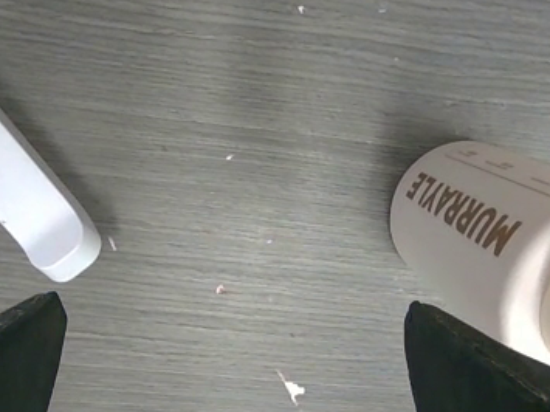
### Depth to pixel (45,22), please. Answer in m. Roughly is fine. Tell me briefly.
From the lens, pixel (45,22) is about 0.26 m away.

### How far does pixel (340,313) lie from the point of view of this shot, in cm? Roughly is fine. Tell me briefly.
Pixel (340,313) is at a depth of 31 cm.

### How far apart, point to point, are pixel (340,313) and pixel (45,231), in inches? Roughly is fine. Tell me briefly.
The vector from pixel (340,313) to pixel (45,231) has a length of 6 in.

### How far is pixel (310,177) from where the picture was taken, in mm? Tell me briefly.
From the viewpoint of this photo, pixel (310,177) is 292 mm away.

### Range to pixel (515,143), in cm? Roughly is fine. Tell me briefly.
The range from the camera to pixel (515,143) is 30 cm.

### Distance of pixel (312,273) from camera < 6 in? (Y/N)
N

